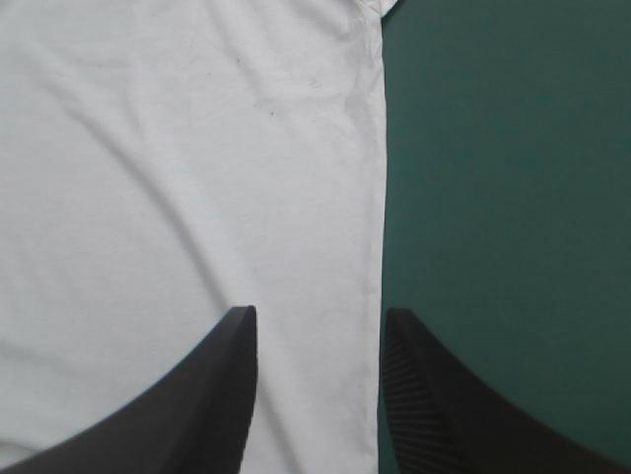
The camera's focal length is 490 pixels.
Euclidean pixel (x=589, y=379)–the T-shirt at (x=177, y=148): 0.334 metres
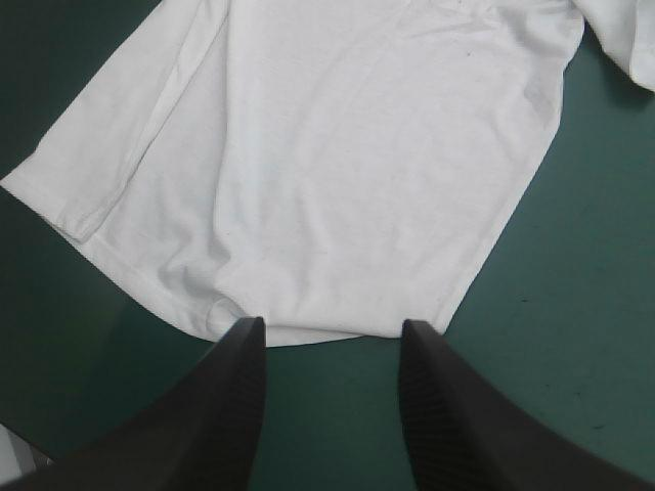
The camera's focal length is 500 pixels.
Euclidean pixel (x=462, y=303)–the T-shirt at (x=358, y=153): 0.143 metres
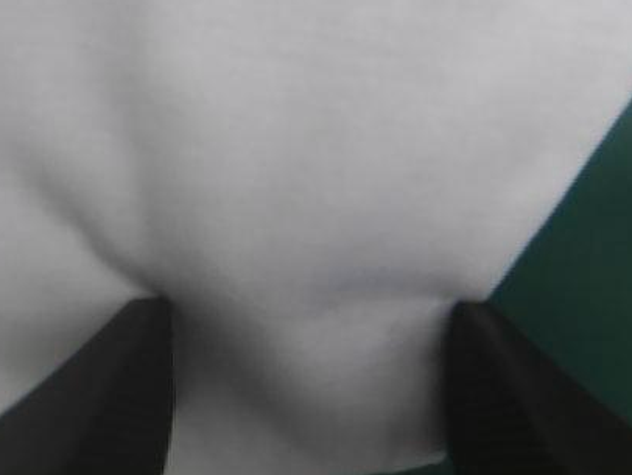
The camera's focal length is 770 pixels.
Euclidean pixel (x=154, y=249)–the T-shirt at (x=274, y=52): 0.035 metres
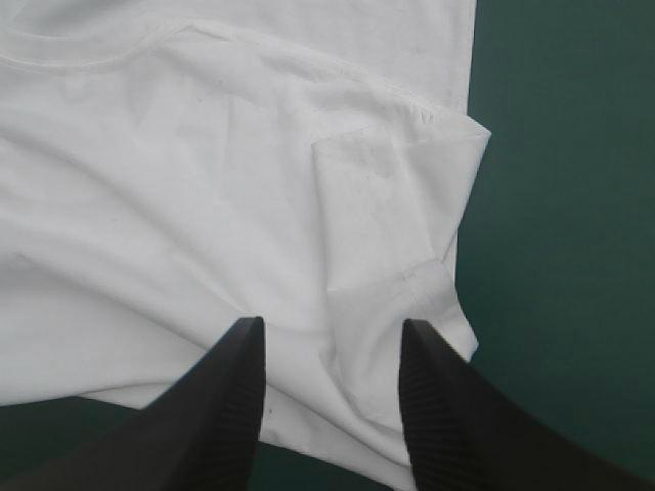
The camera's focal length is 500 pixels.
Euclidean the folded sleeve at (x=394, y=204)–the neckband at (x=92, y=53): 0.232 metres
